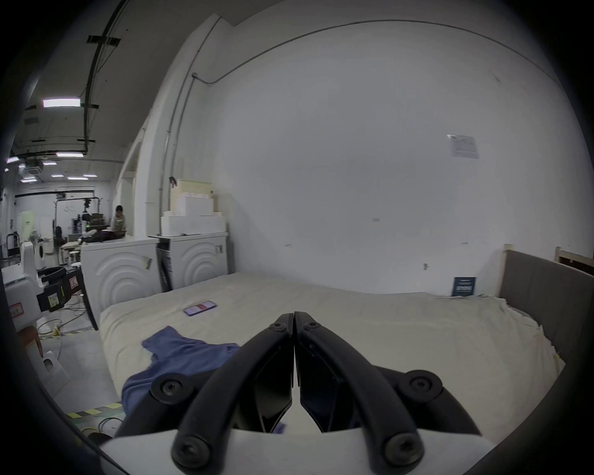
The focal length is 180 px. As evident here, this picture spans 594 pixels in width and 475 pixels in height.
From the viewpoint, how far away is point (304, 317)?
0.322 ft

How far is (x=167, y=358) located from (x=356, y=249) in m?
1.139

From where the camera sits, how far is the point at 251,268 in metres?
1.558

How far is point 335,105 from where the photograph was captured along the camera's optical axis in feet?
3.526

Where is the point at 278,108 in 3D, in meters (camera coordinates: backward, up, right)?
(-1.303, 1.166, -0.173)

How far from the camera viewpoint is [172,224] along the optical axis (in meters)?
1.078

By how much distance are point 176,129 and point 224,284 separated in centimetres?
205.0

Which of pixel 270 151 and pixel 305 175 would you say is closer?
pixel 305 175

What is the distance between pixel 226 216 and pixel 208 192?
0.304m

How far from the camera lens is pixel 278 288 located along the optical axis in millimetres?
1116

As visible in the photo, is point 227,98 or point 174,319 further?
point 227,98

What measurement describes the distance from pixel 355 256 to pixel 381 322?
53.1cm

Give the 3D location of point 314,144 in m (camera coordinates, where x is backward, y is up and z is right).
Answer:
(-1.188, 0.693, 0.124)

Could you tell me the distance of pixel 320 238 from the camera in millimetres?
1229

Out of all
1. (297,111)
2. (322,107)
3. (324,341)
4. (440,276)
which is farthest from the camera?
(297,111)

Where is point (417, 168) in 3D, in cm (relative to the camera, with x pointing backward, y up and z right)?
(-88.2, 43.8, 75.3)

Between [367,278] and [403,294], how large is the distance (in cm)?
26.3

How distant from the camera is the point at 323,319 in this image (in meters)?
0.718

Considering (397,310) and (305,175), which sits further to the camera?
(305,175)

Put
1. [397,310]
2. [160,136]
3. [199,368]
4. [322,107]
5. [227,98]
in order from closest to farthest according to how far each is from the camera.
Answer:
[199,368], [397,310], [322,107], [160,136], [227,98]

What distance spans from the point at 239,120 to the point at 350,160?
1.293 meters

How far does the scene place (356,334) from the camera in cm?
59.0

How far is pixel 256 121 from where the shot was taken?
1.425 meters
